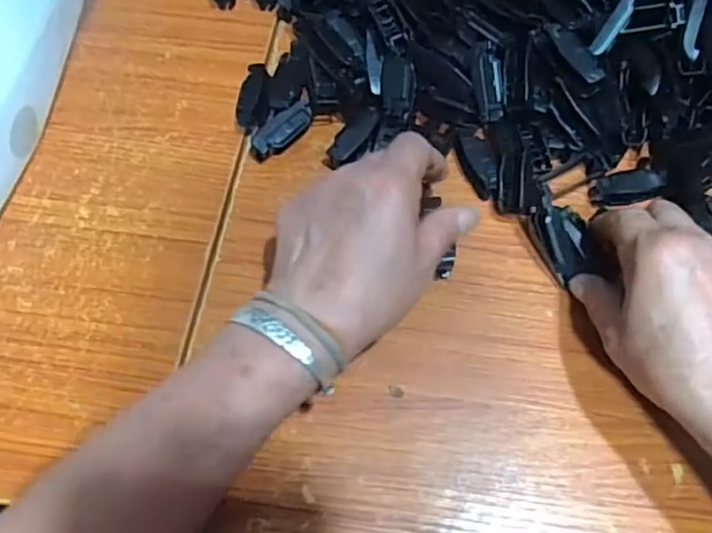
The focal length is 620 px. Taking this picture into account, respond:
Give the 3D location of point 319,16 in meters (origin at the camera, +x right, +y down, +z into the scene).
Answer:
(-0.024, -0.168, 0.416)

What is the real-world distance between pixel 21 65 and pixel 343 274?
0.846ft

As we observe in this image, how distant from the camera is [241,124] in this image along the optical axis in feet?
1.366

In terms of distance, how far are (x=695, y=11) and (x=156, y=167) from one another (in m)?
0.360

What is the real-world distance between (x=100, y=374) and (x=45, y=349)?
3.7 centimetres

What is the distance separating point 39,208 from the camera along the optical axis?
0.402m

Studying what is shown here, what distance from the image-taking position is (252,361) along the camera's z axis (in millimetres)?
274

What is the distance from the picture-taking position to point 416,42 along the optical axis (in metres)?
0.400

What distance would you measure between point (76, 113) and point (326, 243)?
23.6cm

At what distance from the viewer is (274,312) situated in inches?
11.35

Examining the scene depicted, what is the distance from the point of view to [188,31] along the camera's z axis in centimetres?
45.9

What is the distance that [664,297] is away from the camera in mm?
278

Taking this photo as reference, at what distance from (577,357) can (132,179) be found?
0.983ft

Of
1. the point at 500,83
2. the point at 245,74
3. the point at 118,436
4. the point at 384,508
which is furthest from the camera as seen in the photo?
the point at 245,74

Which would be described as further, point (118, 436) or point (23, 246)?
point (23, 246)

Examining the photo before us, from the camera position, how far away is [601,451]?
33.3 centimetres

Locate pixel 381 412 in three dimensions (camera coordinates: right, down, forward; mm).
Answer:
(14, 81, 346)

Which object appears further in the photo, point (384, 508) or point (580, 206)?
point (580, 206)

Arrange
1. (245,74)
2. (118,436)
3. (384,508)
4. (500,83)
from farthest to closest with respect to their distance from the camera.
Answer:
(245,74)
(500,83)
(384,508)
(118,436)

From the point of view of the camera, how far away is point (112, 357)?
36.3 cm

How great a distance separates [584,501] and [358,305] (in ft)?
0.539

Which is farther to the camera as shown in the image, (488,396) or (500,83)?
(500,83)

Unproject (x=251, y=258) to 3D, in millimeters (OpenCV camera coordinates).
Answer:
(-64, -5, 385)
